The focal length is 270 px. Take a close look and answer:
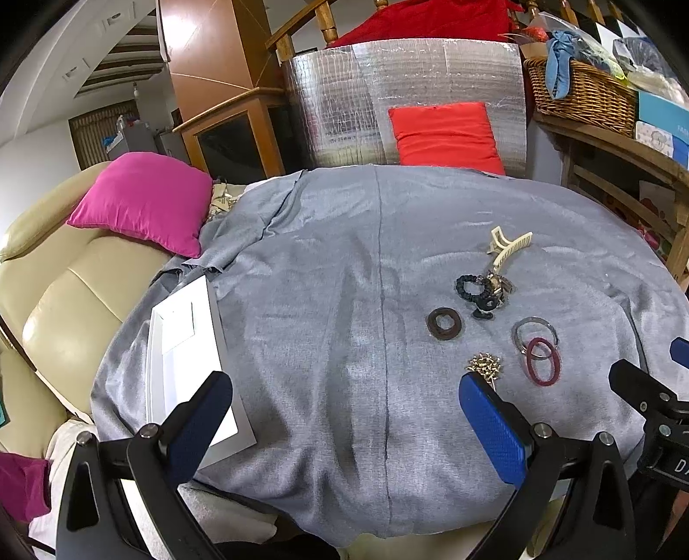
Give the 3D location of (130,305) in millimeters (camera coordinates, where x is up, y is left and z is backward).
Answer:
(-47, 475, -455)

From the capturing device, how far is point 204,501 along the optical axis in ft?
0.71

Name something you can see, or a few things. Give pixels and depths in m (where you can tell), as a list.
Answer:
- beige leather sofa (61, 303)
- brown ring (444, 323)
- red cushion (446, 133): 0.851 m
- gold brooch (484, 366)
- maroon hair band (543, 362)
- black scrunchie (473, 291): 0.352 m

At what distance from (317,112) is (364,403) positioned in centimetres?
112.5

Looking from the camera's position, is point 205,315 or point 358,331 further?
point 205,315

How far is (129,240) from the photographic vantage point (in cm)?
51.3

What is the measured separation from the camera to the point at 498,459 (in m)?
0.06

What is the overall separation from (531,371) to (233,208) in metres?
0.75

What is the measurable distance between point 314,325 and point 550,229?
0.52 meters

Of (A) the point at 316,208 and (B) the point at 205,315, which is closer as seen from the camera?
(B) the point at 205,315

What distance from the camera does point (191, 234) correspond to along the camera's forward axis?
1.892 feet

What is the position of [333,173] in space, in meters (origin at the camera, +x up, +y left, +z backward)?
(0.319, 0.034, -0.765)

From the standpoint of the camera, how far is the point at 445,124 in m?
0.86

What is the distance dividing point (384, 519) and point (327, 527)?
77mm

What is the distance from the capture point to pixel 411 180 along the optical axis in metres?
0.74

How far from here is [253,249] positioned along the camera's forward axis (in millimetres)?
604

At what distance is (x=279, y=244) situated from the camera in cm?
58.1

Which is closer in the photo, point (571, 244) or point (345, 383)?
point (345, 383)
